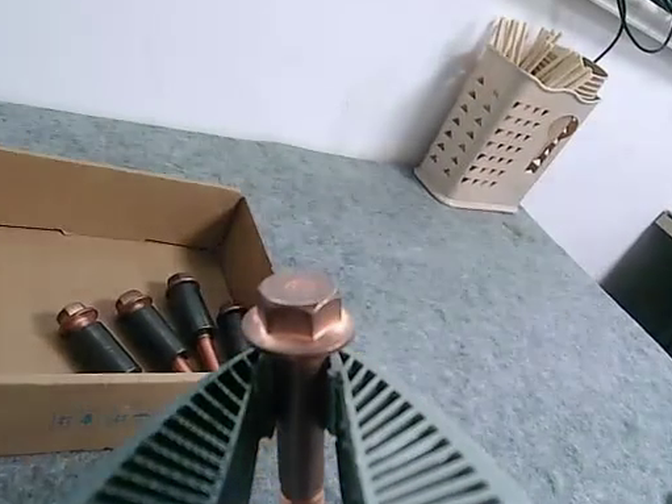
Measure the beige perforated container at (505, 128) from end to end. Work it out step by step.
Real span ≈ 15.2 cm
Edges: (466, 207), (538, 80)
Span in pixels = √((538 - 466)² + (207 - 80)²) = 146 px
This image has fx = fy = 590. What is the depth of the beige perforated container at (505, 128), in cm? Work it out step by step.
Depth = focal length · real span / span in pixels = 590 · 15.2 / 146 = 61.4 cm
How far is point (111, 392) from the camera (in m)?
0.243
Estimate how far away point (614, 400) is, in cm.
50.3
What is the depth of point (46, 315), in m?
0.307
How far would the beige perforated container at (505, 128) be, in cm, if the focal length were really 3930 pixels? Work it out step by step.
Depth = focal length · real span / span in pixels = 3930 · 15.2 / 146 = 409.2 cm
